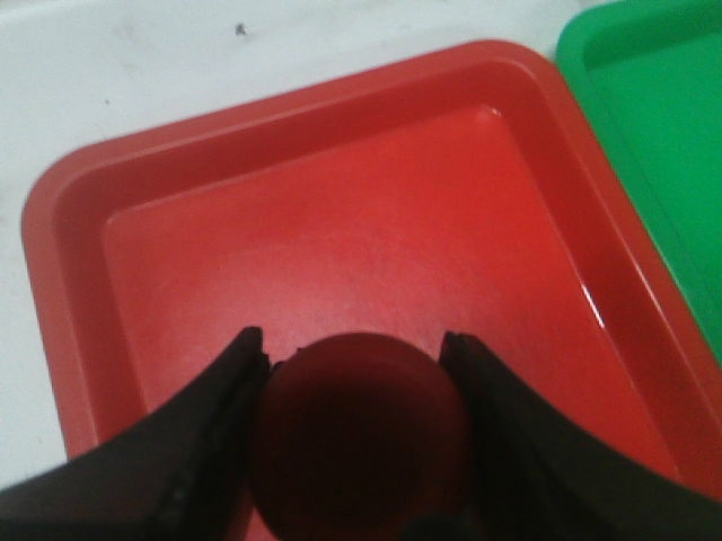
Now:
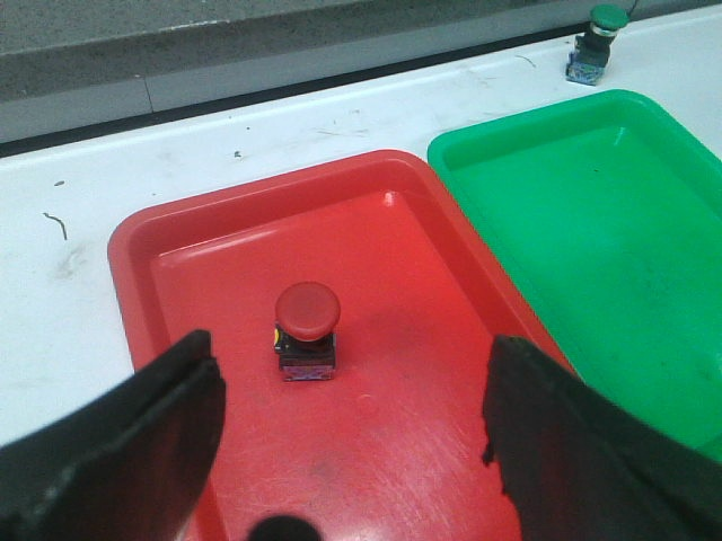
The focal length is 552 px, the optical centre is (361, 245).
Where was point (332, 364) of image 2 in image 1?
hidden
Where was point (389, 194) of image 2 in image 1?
[484, 112]
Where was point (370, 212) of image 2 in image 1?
[450, 143]
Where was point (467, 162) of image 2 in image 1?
[617, 55]
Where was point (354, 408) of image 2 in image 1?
hidden
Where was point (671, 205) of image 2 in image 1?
out of view
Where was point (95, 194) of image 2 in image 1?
[16, 100]
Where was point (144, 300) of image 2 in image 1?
[82, 315]
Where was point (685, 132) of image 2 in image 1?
out of view
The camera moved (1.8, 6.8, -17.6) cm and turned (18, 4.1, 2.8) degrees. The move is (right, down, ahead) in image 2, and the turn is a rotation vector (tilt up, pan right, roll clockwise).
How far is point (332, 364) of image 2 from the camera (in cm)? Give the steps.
In image 1: hidden, so can't triangulate
Depth by eye ≈ 36.0 cm
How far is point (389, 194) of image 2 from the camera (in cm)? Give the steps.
In image 1: (484, 112)
Lens distortion: small
Corrected for the turn = (484, 112) rotated by (-18, -4.1, -2.8) degrees = (438, 284)
Parallax in y = 284 − 194 = 90 px
Pixels from centre = 284 − 245 = 39 px
Depth = (focal length × move down − pixels from centre × move ahead) ÷ parallax = (552 × 6.8 − 39 × (-17.6)) ÷ 90 = (3753.6 − (-686.4)) ÷ 90 = 4440 ÷ 90 = 49.3 cm
